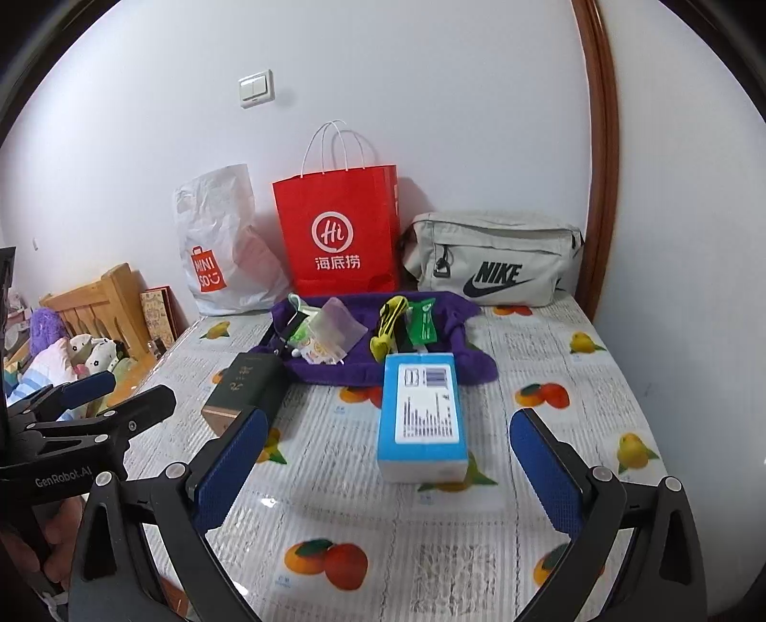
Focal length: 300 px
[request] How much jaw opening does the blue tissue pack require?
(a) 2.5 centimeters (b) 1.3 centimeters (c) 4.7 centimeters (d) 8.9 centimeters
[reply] (d)
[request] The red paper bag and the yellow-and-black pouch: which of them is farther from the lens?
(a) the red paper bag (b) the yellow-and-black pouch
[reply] (a)
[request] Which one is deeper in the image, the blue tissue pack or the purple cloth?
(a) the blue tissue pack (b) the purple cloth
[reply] (b)
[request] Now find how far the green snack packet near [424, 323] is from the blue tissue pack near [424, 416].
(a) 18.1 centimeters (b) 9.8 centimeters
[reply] (a)
